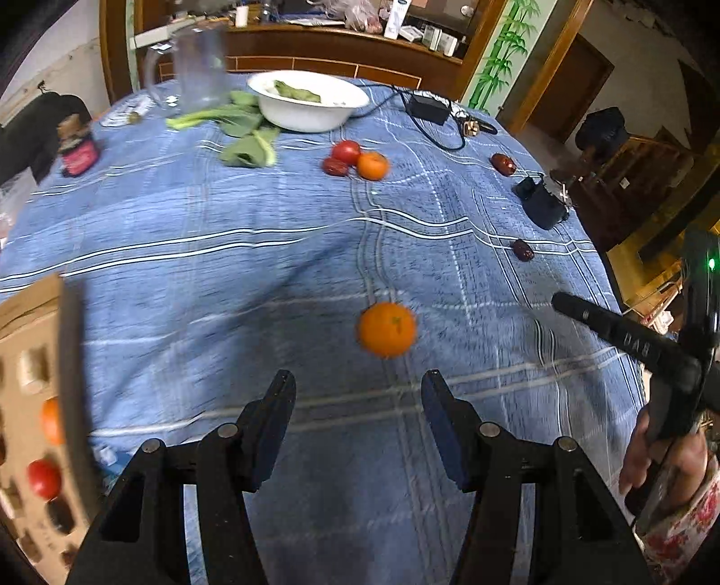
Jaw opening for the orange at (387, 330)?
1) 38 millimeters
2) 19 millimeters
1
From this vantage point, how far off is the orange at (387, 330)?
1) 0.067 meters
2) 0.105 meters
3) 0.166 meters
3
